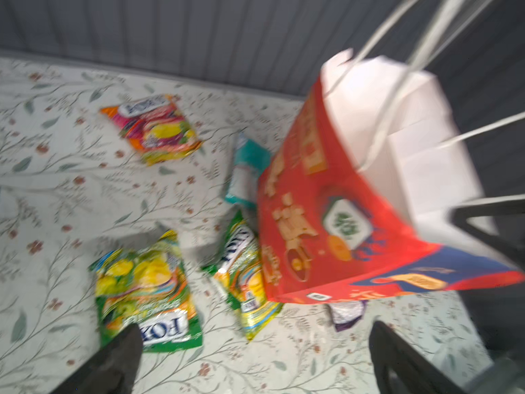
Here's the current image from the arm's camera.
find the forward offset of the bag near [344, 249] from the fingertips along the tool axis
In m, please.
0.113

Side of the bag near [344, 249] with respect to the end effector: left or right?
right

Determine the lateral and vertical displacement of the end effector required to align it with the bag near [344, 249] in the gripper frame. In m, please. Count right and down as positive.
[0.085, 0.045]

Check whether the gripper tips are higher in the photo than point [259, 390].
yes

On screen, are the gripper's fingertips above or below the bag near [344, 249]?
below

